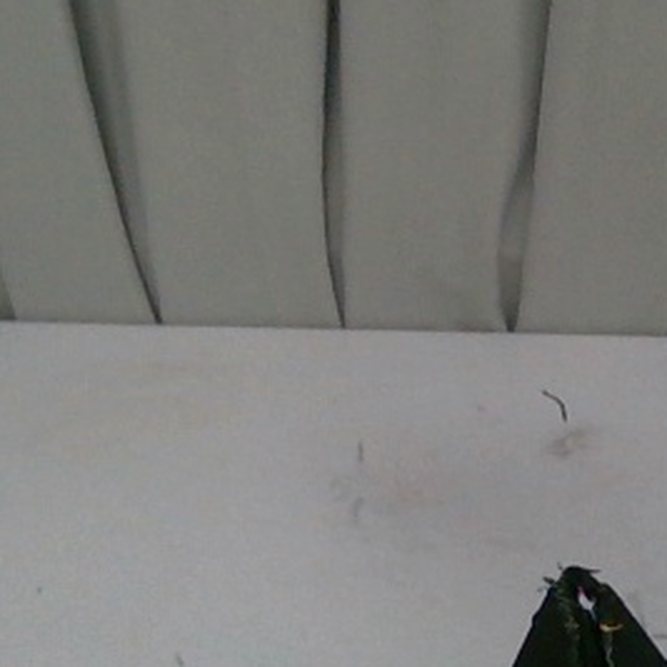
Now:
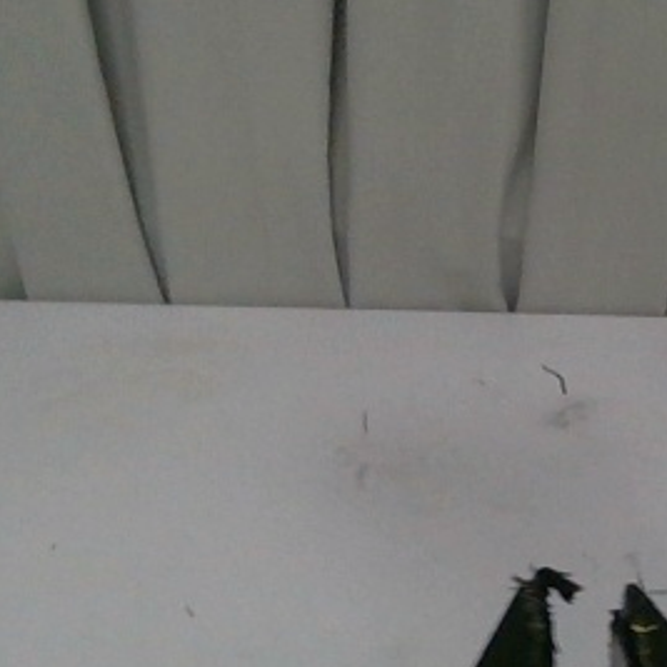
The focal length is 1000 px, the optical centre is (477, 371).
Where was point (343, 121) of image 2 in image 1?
[338, 140]
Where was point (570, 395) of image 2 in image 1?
[571, 422]
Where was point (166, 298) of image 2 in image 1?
[158, 319]
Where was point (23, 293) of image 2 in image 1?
[11, 314]
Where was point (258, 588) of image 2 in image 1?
[250, 633]
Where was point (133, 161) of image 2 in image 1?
[123, 181]
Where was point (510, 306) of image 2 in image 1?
[509, 326]
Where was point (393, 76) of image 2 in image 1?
[389, 95]
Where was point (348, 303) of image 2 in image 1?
[344, 324]
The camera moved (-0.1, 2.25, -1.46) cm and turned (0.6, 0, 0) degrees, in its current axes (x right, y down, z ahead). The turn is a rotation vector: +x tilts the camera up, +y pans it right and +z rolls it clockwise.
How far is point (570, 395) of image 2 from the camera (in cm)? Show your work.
Match in image 1: (571, 422)
Lens distortion: small
Corrected for the turn = (571, 422) rotated by (-0.6, 0, 0) degrees = (571, 433)
Shift in y = 433 - 395 = 38 px
Pixels from centre = 433 - 371 = 62 px
Depth = (focal length * move down - pixels from centre * move ahead) / shift = (1000 * 2.25 - 62 * (-1.46)) / 38 = (2250 - (-90.52)) / 38 = 2340.52 / 38 = 61.6 cm
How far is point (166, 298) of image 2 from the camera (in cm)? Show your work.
Match in image 1: (158, 319)
Lens distortion: small
Corrected for the turn = (158, 319) rotated by (-0.6, 0, 0) degrees = (158, 329)
Shift in y = 329 - 298 = 31 px
Pixels from centre = 329 - 371 = -42 px
Depth = (focal length * move down - pixels from centre * move ahead) / shift = (1000 * 2.25 - (-42) * (-1.46)) / 31 = (2250 - 61.32) / 31 = 2188.68 / 31 = 70.6 cm
